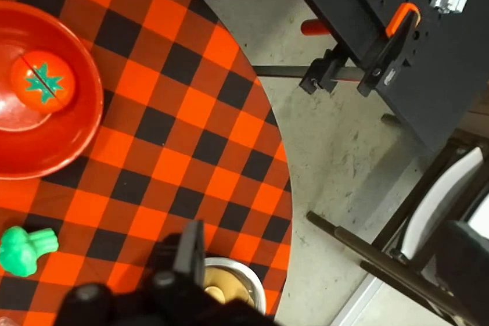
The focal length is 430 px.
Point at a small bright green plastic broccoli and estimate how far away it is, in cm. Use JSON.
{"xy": [22, 247], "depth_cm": 44.3}
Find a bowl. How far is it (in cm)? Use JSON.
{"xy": [4, 142], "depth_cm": 44.4}
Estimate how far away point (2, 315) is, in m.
0.499
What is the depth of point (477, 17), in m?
0.514
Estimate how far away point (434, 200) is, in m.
1.318
